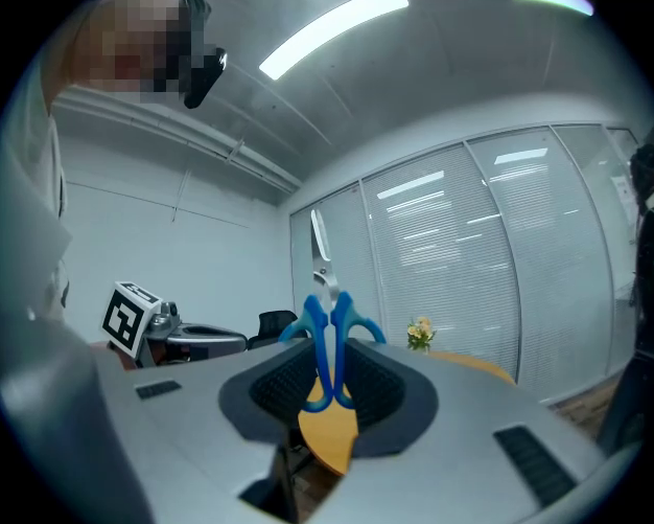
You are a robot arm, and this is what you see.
Find the scissors and give the pixel. (Use "none" if it's out of view.)
(340,327)

